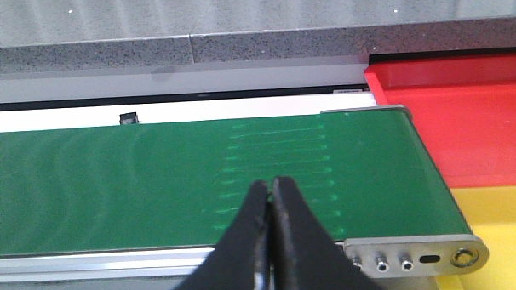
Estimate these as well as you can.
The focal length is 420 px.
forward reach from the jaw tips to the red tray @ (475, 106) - 14 in
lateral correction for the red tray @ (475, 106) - Right
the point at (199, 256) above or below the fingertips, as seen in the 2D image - Below
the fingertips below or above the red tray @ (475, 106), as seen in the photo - Below
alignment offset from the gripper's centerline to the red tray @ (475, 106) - Right 9 in and down 4 in
